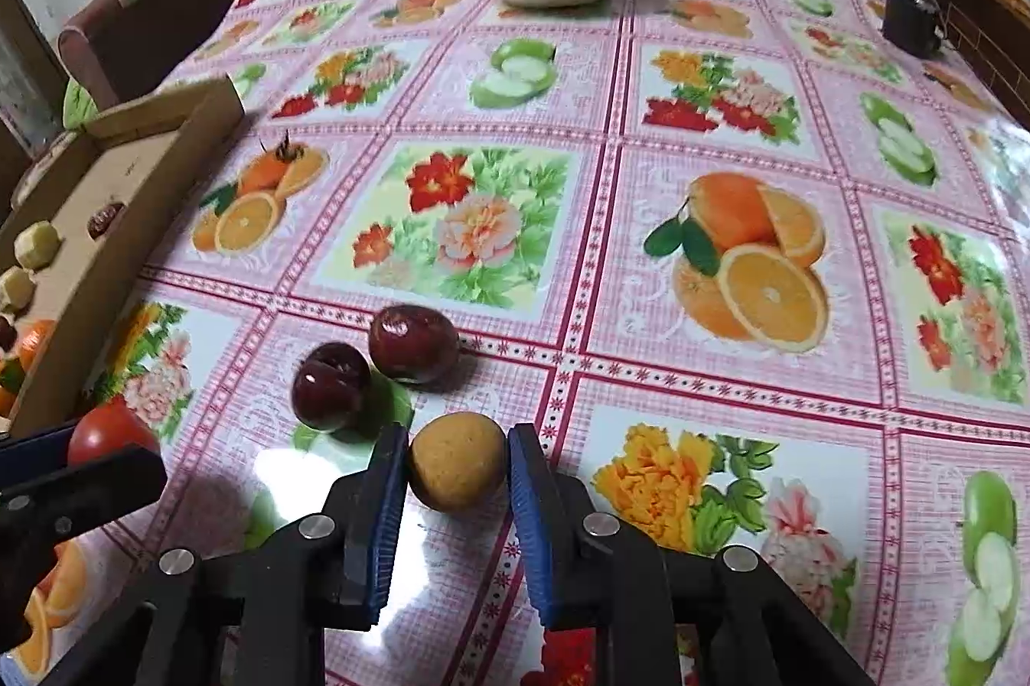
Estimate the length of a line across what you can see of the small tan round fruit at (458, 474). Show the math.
Actual size ≈ 2.5 cm
Endpoints: (455, 412), (461, 511)
Size in pixels = √((461 − 455)² + (511 − 412)²) = 99 px
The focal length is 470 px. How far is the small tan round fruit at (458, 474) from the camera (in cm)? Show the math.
Distance from the camera = focal length × actual size ÷ size in pixels = 470 × 2.5 ÷ 99 = 11.9 cm
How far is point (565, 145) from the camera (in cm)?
21.2
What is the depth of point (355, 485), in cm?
9.4
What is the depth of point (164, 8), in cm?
102.0
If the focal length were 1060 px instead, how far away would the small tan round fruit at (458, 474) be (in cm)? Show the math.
Distance from the camera = focal length × actual size ÷ size in pixels = 1060 × 2.5 ÷ 99 = 26.8 cm
